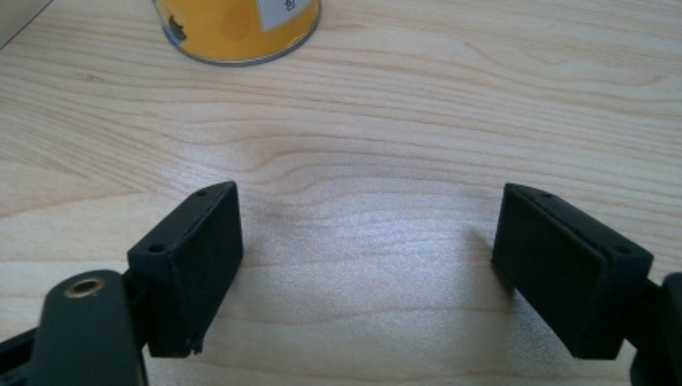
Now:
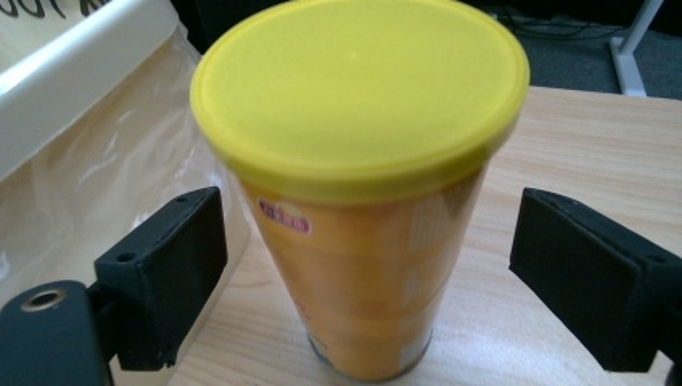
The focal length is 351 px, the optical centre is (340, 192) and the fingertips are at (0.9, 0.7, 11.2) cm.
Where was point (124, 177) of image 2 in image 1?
out of view
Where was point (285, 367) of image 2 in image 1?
[133, 59]
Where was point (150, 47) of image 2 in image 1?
out of view
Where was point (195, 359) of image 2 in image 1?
[9, 58]
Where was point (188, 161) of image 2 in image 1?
out of view
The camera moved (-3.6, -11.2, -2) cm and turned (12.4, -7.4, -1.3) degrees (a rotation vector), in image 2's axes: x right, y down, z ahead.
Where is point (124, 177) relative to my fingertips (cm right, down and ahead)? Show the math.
Match in image 1: out of view, so can't triangulate
Depth ≈ 11.9 cm
Right of the camera = (x − centre x) × depth / focal length = (124 − 340) × 11.9 / 351 = -7.3 cm
Down from the camera = (y − centre y) × depth / focal length = (177 − 192) × 11.9 / 351 = -0.5 cm
From the fingertips = (right, down, depth) − fingertips = (-7.3, -0.5, 11.9) − (0.9, 0.7, 11.2) = (-8.2, -1.2, 0.7) cm
Between the fingers? no
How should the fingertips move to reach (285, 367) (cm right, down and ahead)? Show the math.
Match in image 1: (133, 59)
Lens distortion: small
Corrected for the turn = (133, 59) rotated by (-12.4, 7.4, 1.3) degrees = (201, 142)
Shift in y = 142 − 367 = -225 px
Pixels from centre = 142 − 192 = -50 px
Depth = (focal length × move down − pixels from centre × move ahead) / shift = (351 × (-11.2) − (-50) × (-2)) / (-225) = (-3931.2 − 100) / (-225) = -4031.2 / (-225) = 17.9 cm
Right of the camera = (x − centre x) × depth / focal length = (285 − 340) × 17.9 / 351 = -2.8 cm
Down from the camera = (y − centre y) × depth / focal length = (367 − 192) × 17.9 / 351 = 8.9 cm
From the fingertips = (right, down, depth) − fingertips = (-2.8, 8.9, 17.9) − (0.9, 0.7, 11.2) = (-3.7, 8.2, 6.7) cm
Between the fingers? no
